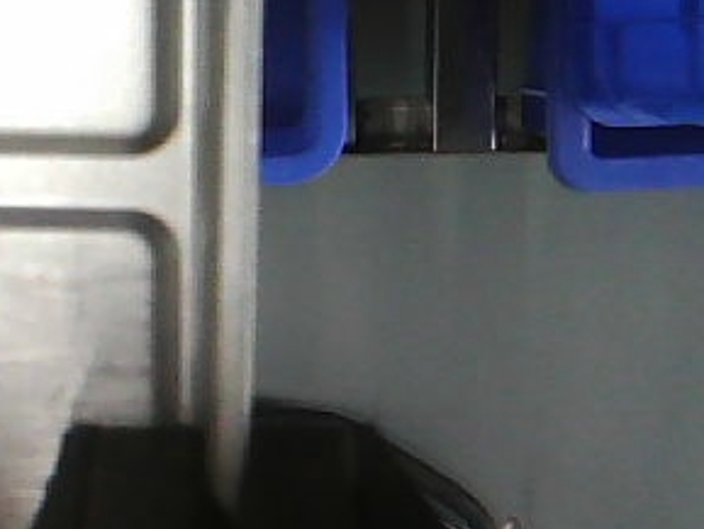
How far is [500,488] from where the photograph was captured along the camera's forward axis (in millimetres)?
1085

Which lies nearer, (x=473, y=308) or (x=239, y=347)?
(x=239, y=347)

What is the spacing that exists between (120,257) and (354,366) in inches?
37.17

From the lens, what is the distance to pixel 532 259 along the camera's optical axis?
41.27 inches

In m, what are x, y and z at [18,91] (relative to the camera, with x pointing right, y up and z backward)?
(-0.031, 0.016, -0.110)

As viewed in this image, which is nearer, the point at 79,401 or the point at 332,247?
the point at 79,401

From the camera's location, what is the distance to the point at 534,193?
1.036 m

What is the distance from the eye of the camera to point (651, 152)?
2.206 feet

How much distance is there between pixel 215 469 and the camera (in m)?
0.110

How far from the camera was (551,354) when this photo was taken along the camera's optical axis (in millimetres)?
1059

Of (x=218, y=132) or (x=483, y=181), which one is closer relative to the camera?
(x=218, y=132)

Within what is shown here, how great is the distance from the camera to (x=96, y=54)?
11.0cm

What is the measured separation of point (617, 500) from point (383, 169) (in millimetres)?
361

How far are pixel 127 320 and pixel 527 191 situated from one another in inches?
36.82

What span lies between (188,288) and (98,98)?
2.1 cm

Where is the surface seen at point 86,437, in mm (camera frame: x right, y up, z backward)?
(-24, -16, -108)

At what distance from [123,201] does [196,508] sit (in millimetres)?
31

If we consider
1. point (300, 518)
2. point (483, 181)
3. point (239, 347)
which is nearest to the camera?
point (300, 518)

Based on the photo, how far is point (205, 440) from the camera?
11.3 centimetres

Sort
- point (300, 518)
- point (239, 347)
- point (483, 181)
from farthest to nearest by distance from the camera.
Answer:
point (483, 181), point (239, 347), point (300, 518)

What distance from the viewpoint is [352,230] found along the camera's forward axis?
3.370 ft

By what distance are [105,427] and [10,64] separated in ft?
0.115

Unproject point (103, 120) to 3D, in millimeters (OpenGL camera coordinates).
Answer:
(-23, 14, -111)
